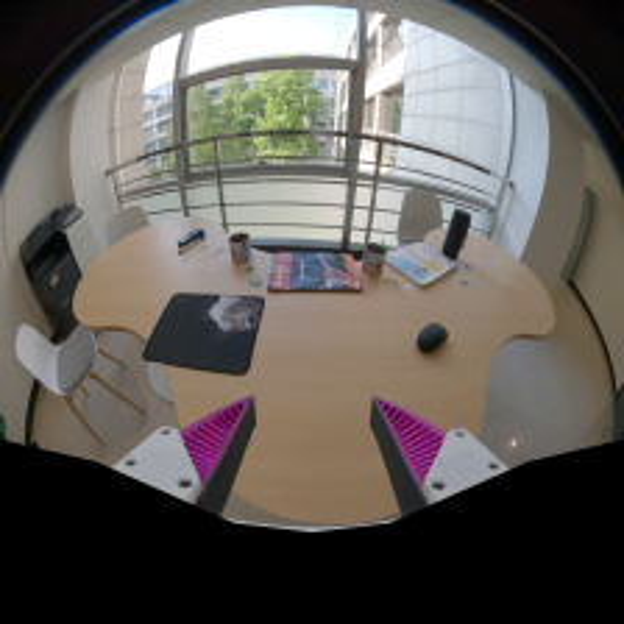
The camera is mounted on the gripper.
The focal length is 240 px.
Do you see a white book anywhere? Answer yes or no. -> yes
Locate a black speaker and estimate the distance from the camera (centimetres). Write 'absent' for anything that's not in the picture. -> (455, 235), 83.0 centimeters
is there a black mouse mat here
Answer yes or no. -> yes
The surface at (204, 363) and the round wooden table at (321, 377): distance? Write 'absent' for anything that's not in the picture. -> Approximately 26.4 centimeters.
